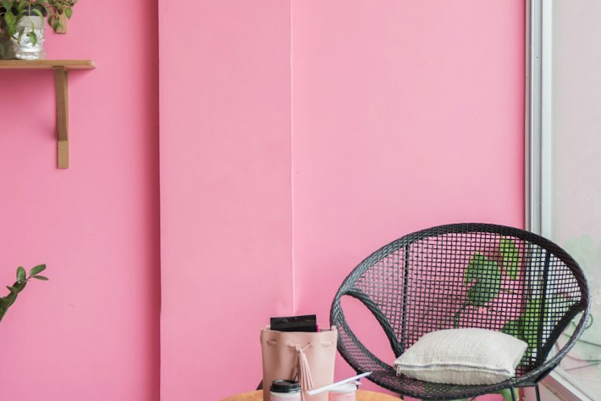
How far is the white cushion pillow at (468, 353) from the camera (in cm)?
302.5
